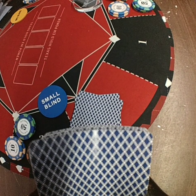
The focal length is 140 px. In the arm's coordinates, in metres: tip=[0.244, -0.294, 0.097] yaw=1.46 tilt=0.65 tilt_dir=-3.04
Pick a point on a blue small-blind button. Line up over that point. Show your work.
Blue small-blind button: pixel (52, 101)
Going straight down, the gripper lands at: (98, 173)
Error right in the image ≈ -0.081 m
Error up in the image ≈ 0.073 m
Image right, in the arm's axes = (cos(yaw), sin(yaw)) = (cos(1.46), sin(1.46)) = (0.111, 0.994)
Image up, in the arm's axes = (-sin(yaw), cos(yaw)) = (-0.994, 0.111)
Move = error right × image right + error up × image up = -0.081 × (0.111, 0.994) + 0.073 × (-0.994, 0.111) = (-0.082, -0.072) m
Target = tip + move = (0.244, -0.294) + (-0.082, -0.072) = (0.162, -0.366) m
Length of the move = √((-0.082)² + (-0.072)²) = 0.109 m
Already lined up (within 0.02 m)? 0.109 ≥ 0.02, so no
